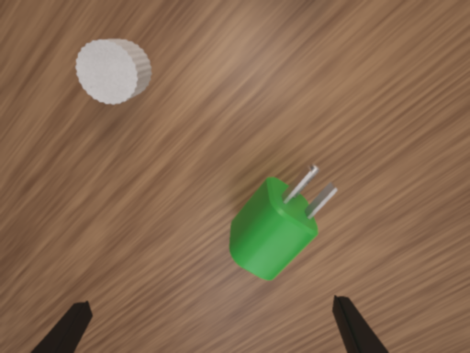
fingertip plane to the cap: 1.9 cm
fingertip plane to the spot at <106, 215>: 3.9 cm
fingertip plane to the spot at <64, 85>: 3.8 cm
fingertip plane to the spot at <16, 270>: 4.1 cm
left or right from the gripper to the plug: right
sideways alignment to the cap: 3.4 cm left
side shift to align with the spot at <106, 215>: 5.8 cm left
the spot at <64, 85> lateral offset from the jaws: 6.3 cm left
